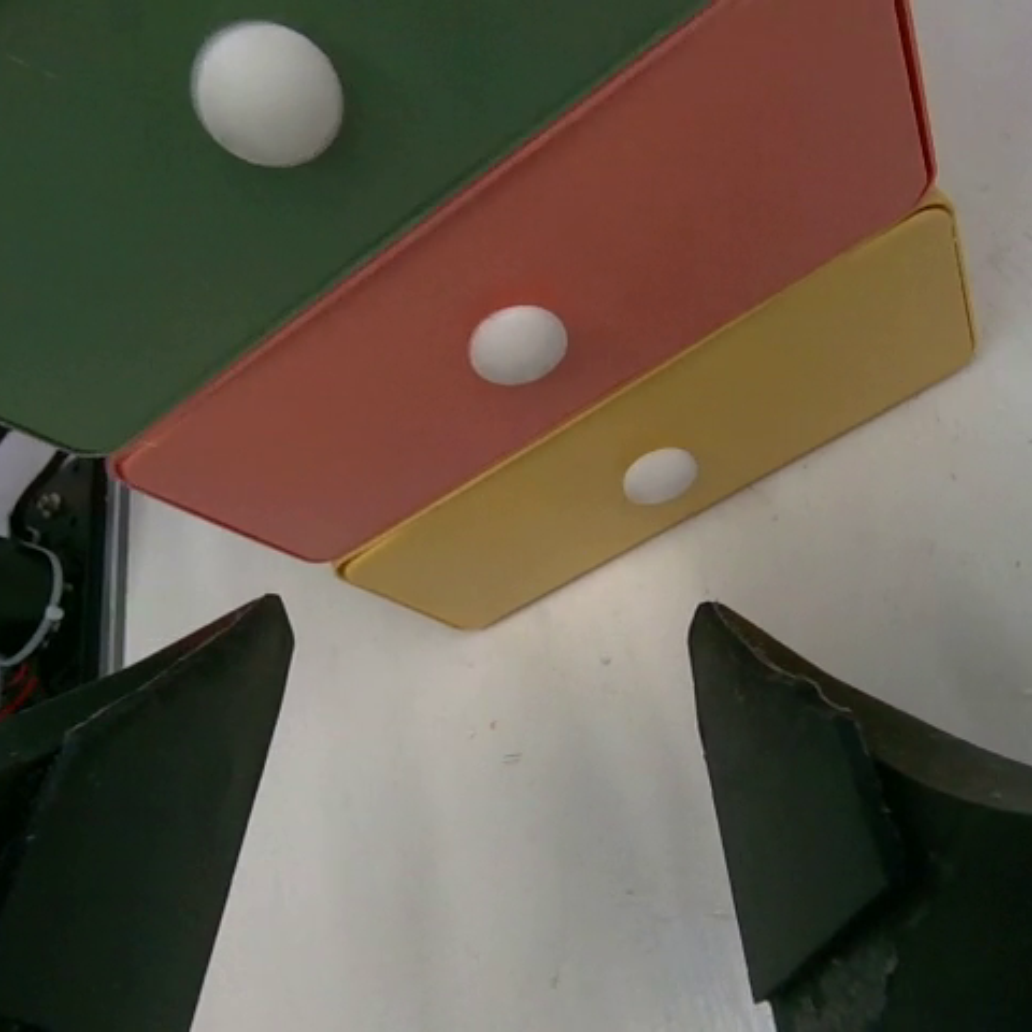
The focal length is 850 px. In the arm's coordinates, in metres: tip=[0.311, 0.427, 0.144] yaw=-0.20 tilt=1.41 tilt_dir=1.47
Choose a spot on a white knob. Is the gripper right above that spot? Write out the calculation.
White knob: at (267, 91)
Spot straight below the gripper: (715, 760)
Gap right in the image ≈ 0.004 m
Gap up in the image ≈ 0.059 m
Image right, in the arm's axes = (cos(yaw), sin(yaw)) = (cos(-0.20), sin(-0.20)) = (0.980, -0.199)
Image up, in the arm's axes = (-sin(yaw), cos(yaw)) = (0.199, 0.980)
Move = gap right * image right + gap up * image up = 0.004 * (0.980, -0.199) + 0.059 * (0.199, 0.980) = (0.016, 0.057) m
Goal = tip + move = (0.311, 0.427) + (0.016, 0.057) = (0.327, 0.484) m
Length of the move = sqrt(0.016^2 + 0.057^2) = 0.059 m
Lined up (within 0.02 m)? 0.059 >= 0.02, so no
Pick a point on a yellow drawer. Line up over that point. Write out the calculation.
Yellow drawer: at (869, 332)
Spot straight below the gripper: (715, 760)
Gap right in the image ≈ 0.068 m
Gap up in the image ≈ 0.090 m
Image right, in the arm's axes = (cos(yaw), sin(yaw)) = (cos(-0.20), sin(-0.20)) = (0.980, -0.199)
Image up, in the arm's axes = (-sin(yaw), cos(yaw)) = (0.199, 0.980)
Move = gap right * image right + gap up * image up = 0.068 * (0.980, -0.199) + 0.090 * (0.199, 0.980) = (0.085, 0.075) m
Goal = tip + move = (0.311, 0.427) + (0.085, 0.075) = (0.396, 0.502) m
Length of the move = sqrt(0.085^2 + 0.075^2) = 0.113 m
Lined up already (within 0.02 m)? 0.113 >= 0.02, so no
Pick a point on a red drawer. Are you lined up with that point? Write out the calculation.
Red drawer: at (760, 145)
Spot straight below the gripper: (715, 760)
Gap right in the image ≈ 0.061 m
Gap up in the image ≈ 0.086 m
Image right, in the arm's axes = (cos(yaw), sin(yaw)) = (cos(-0.20), sin(-0.20)) = (0.980, -0.199)
Image up, in the arm's axes = (-sin(yaw), cos(yaw)) = (0.199, 0.980)
Move = gap right * image right + gap up * image up = 0.061 * (0.980, -0.199) + 0.086 * (0.199, 0.980) = (0.077, 0.072) m
Goal = tip + move = (0.311, 0.427) + (0.077, 0.072) = (0.388, 0.499) m
Length of the move = sqrt(0.077^2 + 0.072^2) = 0.105 m
Lined up (within 0.02 m)? 0.105 >= 0.02, so no
